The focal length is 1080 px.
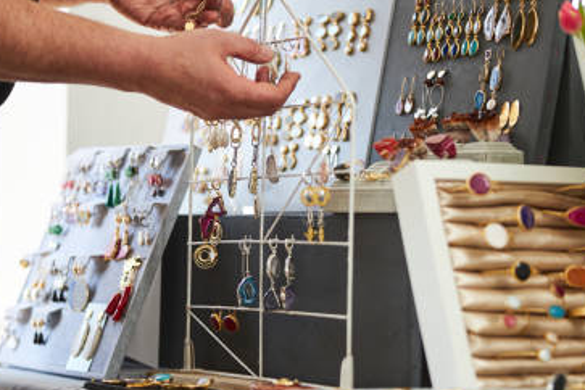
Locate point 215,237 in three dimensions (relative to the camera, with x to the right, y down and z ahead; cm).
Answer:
(-11, 6, 159)

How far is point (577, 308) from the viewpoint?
1.15m

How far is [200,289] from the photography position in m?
1.67

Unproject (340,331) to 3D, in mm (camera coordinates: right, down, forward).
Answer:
(63, 178, 1420)

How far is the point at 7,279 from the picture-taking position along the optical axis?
2.93 meters

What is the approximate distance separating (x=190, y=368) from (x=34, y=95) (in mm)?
1376

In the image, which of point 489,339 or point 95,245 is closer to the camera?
point 489,339

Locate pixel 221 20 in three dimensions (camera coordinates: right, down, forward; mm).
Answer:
(-99, -244, 1513)

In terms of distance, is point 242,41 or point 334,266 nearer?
point 242,41

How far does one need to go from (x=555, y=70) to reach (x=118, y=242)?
73 cm

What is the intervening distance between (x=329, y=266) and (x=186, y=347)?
11.3 inches

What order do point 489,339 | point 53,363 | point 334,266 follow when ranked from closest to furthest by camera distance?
point 489,339 < point 334,266 < point 53,363

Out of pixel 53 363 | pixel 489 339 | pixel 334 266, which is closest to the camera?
pixel 489 339

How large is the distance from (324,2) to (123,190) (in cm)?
48

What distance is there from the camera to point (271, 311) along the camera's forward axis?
152cm

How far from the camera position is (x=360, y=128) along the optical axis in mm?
1713

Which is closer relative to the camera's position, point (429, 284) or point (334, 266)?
point (429, 284)

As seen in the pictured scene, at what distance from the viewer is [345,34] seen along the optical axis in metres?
1.81

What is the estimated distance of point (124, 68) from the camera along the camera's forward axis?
109cm

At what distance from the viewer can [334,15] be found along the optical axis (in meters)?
1.84

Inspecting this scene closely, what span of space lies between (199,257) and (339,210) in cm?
31

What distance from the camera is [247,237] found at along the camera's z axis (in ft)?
5.25

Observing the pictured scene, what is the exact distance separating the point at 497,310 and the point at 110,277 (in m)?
0.80
